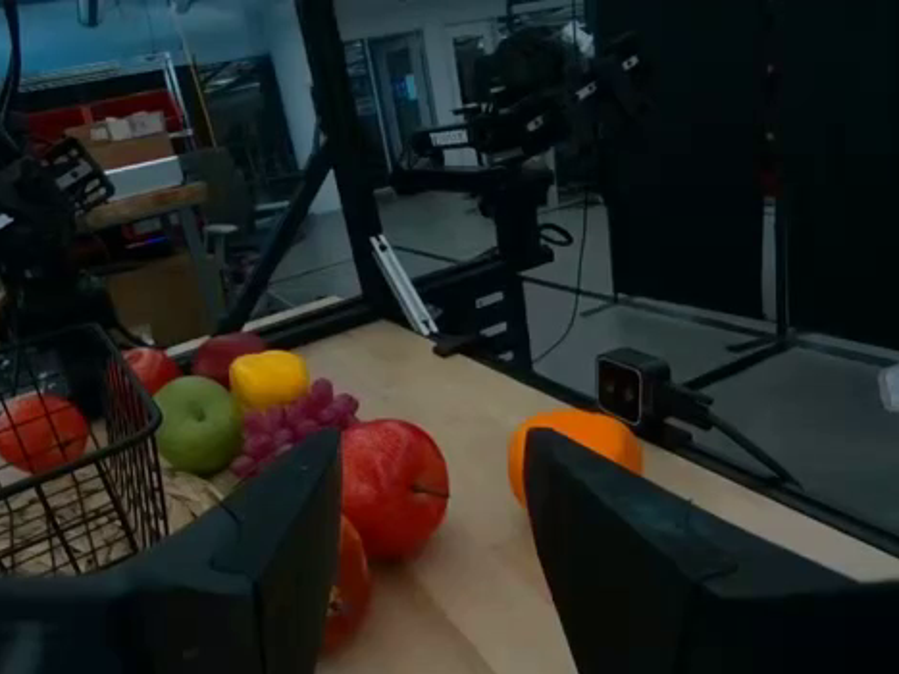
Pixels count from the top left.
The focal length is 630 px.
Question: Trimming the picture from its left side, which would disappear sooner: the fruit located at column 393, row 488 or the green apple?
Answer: the green apple

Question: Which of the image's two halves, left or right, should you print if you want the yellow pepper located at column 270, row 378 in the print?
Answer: left

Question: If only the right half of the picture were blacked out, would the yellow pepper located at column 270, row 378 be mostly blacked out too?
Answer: no

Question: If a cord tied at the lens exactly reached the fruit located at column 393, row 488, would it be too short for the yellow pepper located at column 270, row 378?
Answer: yes

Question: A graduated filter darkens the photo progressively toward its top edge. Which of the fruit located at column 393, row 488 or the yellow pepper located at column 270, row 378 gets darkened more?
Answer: the yellow pepper

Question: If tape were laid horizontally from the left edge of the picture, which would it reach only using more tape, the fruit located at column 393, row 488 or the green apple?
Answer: the fruit

